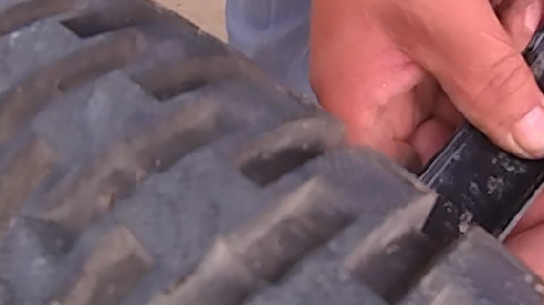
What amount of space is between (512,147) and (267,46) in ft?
1.698

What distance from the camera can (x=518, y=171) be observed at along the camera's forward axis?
197 mm

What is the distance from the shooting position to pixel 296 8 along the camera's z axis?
63.9 centimetres

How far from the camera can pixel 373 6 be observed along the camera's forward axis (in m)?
0.197

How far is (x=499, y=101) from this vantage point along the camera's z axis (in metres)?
0.190

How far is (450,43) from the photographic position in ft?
0.619

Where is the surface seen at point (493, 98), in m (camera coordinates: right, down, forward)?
(0.072, -0.018, 0.189)

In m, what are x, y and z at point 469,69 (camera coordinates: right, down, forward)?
(0.063, -0.027, 0.188)

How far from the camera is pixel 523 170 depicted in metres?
0.196

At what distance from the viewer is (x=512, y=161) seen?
19.8cm

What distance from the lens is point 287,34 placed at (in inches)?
26.68

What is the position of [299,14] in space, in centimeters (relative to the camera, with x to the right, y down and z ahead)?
(3.0, -15.6, 64.8)

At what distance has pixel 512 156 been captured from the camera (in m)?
0.199
